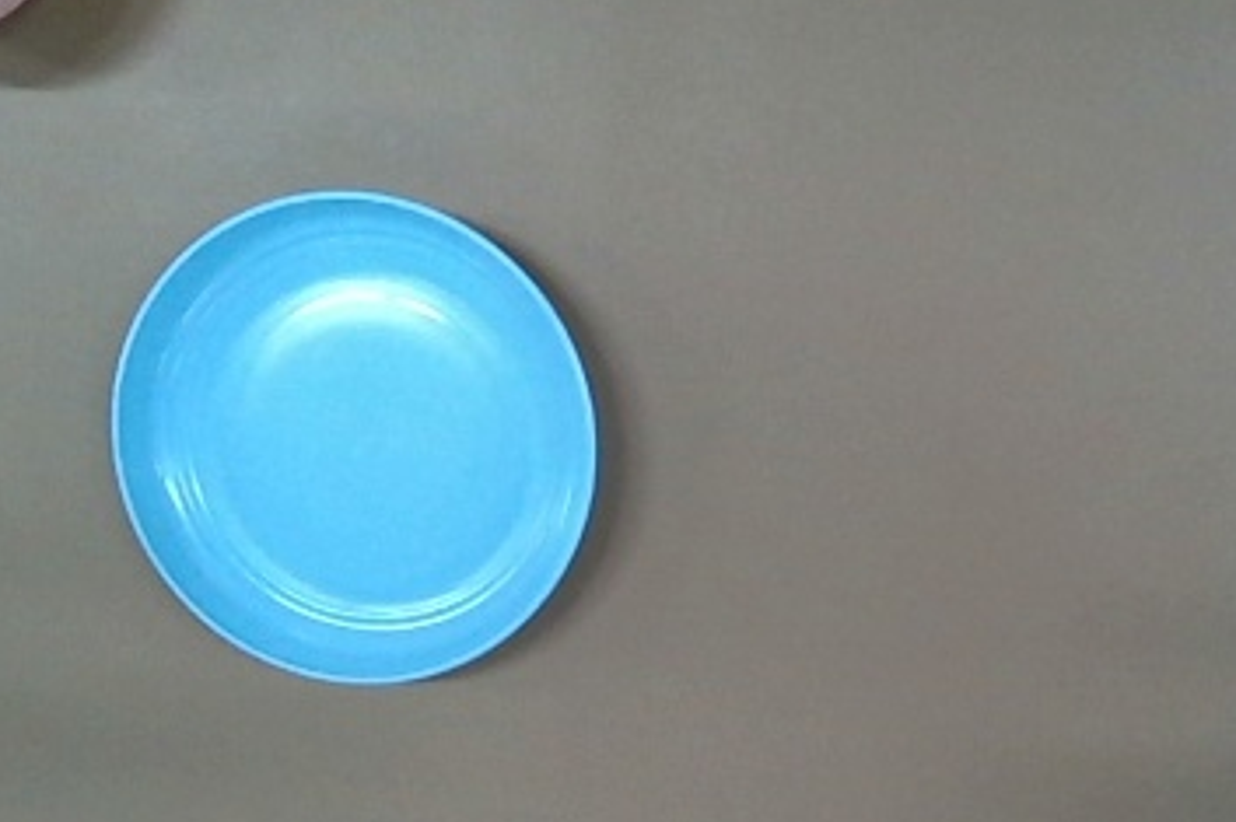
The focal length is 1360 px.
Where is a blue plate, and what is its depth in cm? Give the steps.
Location: (348, 404)
Edge pixels: (353, 194), (353, 680)
Size in pixels = 680 - 194 = 486 px
Actual size: about 19.9 cm
Distance from the camera = focal length * actual size / size in pixels = 1360 * 19.9 / 486 = 55.7 cm
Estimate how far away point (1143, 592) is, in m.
0.552
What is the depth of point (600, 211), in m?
0.543
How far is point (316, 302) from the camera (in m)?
0.551
